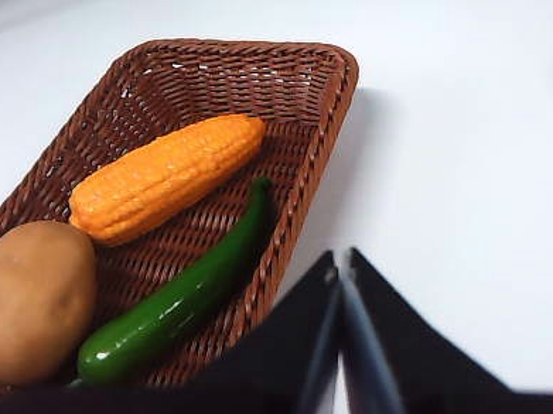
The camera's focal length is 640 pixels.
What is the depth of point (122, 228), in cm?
39.3
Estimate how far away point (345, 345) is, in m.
0.117
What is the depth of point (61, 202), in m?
0.418
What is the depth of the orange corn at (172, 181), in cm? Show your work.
True size ~ 5.0 cm
Edge pixels: (150, 141), (187, 208)
Size in pixels = sqrt((187 - 150)**2 + (208 - 141)**2) = 77 px
Distance = focal length * true size / size in pixels = 640 * 5.0 / 77 = 41.6 cm
